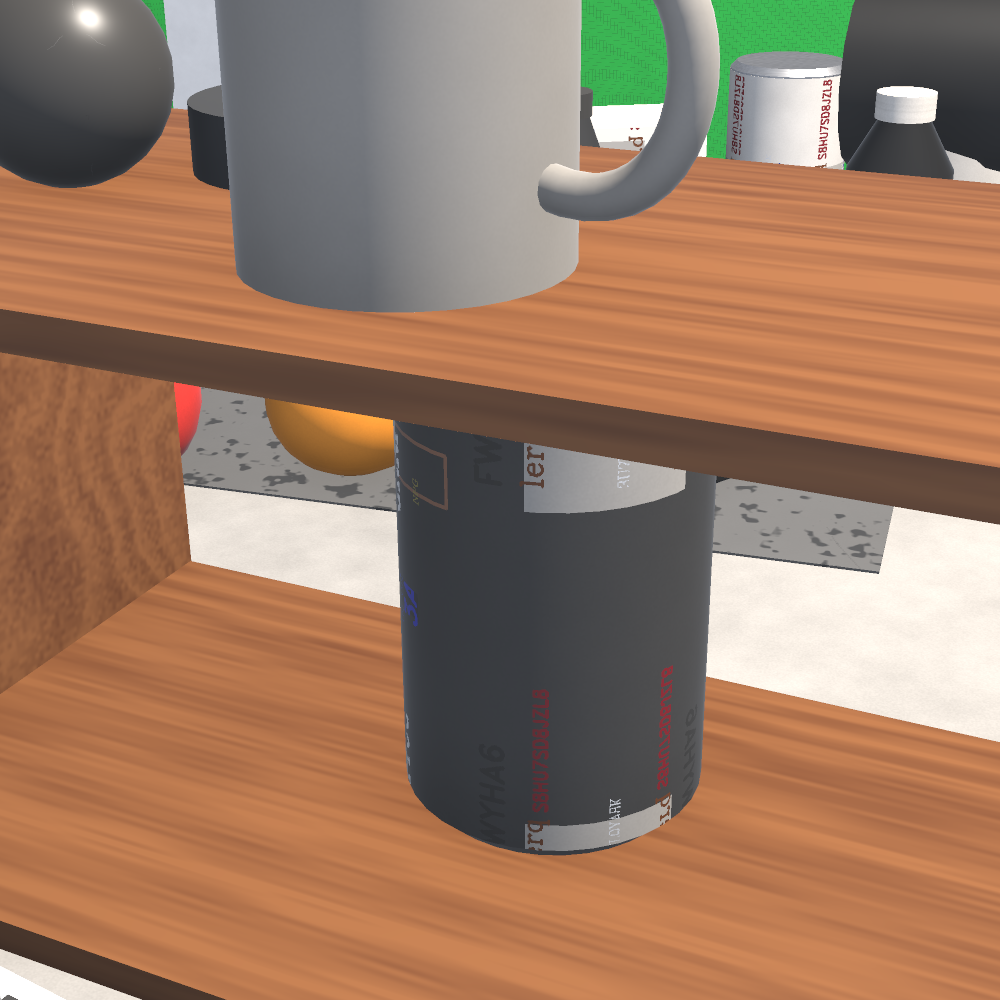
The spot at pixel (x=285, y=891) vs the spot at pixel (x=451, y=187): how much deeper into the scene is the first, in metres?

roughly 0.104 m

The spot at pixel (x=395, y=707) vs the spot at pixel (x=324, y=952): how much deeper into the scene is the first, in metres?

roughly 0.104 m

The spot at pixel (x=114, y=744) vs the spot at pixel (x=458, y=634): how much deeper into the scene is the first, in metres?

roughly 0.077 m

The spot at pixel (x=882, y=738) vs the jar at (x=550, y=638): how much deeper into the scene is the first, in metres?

roughly 0.086 m

